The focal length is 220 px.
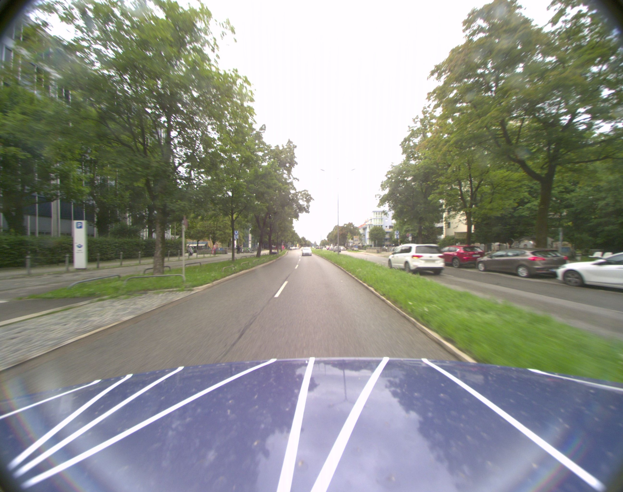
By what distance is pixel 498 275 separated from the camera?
12307 mm

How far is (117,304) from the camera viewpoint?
21.4ft

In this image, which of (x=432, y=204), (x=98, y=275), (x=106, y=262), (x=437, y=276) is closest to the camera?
(x=437, y=276)

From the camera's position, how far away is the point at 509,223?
30.1 meters

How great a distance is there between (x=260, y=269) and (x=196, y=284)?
8.64 m

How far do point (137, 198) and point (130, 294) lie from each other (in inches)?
969

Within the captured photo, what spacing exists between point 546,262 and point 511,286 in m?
2.96

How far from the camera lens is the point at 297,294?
7628mm

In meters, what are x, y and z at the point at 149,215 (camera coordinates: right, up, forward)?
(-20.70, 4.13, 27.74)

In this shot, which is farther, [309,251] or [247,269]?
[309,251]

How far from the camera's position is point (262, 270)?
622 inches

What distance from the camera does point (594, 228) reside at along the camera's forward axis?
23.7m

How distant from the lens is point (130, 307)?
6286 mm

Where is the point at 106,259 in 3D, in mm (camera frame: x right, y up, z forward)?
(-17651, -958, 18736)

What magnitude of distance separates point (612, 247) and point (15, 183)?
2003 inches

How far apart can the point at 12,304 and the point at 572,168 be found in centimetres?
2661

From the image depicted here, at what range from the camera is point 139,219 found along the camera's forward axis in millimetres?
28616

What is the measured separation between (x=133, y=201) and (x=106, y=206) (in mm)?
3501

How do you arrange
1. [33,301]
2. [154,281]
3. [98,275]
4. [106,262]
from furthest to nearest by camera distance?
1. [106,262]
2. [98,275]
3. [154,281]
4. [33,301]

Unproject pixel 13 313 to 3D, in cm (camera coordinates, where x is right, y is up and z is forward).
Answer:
(-754, -163, 552)

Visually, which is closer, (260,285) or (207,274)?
(260,285)

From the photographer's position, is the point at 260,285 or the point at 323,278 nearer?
the point at 260,285

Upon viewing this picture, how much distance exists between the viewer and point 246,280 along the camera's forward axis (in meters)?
11.2
